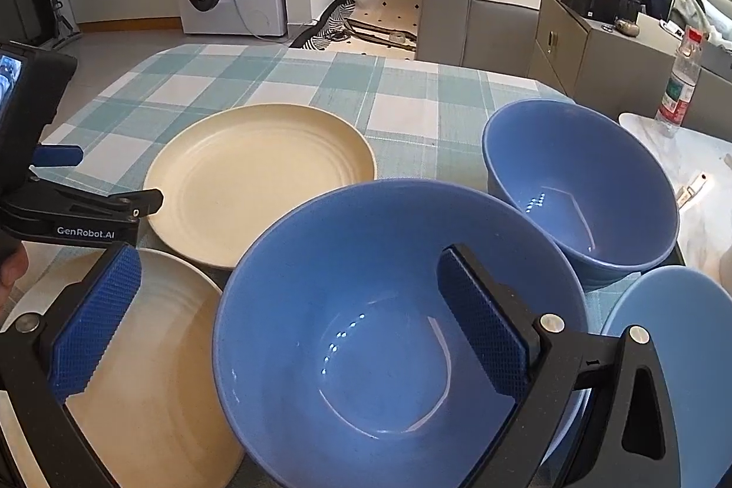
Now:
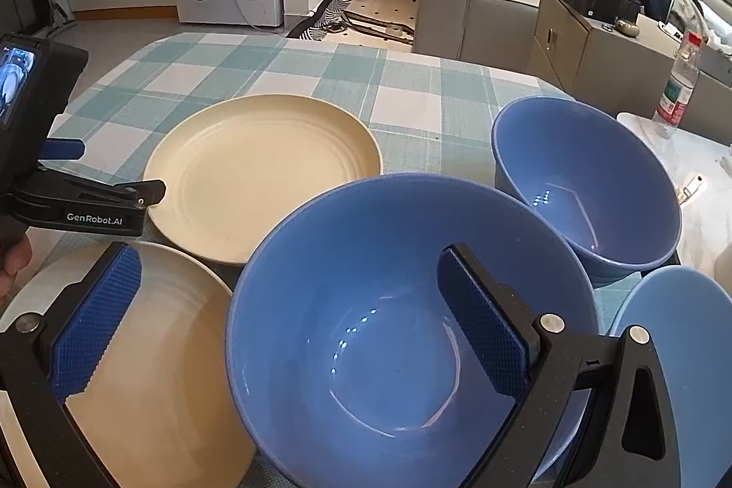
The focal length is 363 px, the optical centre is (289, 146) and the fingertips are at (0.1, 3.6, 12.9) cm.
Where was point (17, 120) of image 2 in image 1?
[5, 131]
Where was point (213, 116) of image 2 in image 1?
[211, 127]
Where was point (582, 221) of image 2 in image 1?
[579, 223]
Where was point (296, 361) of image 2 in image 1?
[288, 364]
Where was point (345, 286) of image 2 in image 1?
[337, 289]
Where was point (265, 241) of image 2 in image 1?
[253, 245]
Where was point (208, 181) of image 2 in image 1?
[207, 189]
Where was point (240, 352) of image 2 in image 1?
[229, 353]
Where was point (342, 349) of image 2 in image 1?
[332, 353]
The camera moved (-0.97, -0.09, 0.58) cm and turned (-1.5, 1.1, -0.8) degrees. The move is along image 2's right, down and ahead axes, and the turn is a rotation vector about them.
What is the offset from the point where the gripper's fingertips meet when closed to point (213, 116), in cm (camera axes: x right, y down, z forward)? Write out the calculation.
Match in image 1: (211, 127)
Lens distortion: small
With the camera's turn undone = (211, 127) rotated by (1.5, -1.1, 0.8) degrees = (204, 116)
Parallax in x = 204 − 213 = -9 px, too small to triangulate
Depth by eye ≈ 35.8 cm
Right of the camera = (x − centre x) × depth / focal length = (213 − 289) × 35.8 / 363 = -7.5 cm
Down from the camera = (y − centre y) × depth / focal length = (116 − 146) × 35.8 / 363 = -3.0 cm
Offset = (right, down, depth) − fingertips = (-7.5, -3.0, 35.8) − (0.1, 3.6, 12.9) = (-7.6, -6.6, 22.9) cm
Between the fingers? no
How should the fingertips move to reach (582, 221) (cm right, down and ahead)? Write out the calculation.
Match in image 1: (579, 223)
Lens distortion: too large to triangulate
Depth by eye ≈ 22.7 cm
Right of the camera ≈ 25.0 cm
Down from the camera ≈ 6.4 cm
Offset = (right, down, depth) − fingertips = (25.0, 6.4, 22.7) − (0.1, 3.6, 12.9) = (24.9, 2.8, 9.8) cm
Between the fingers? no
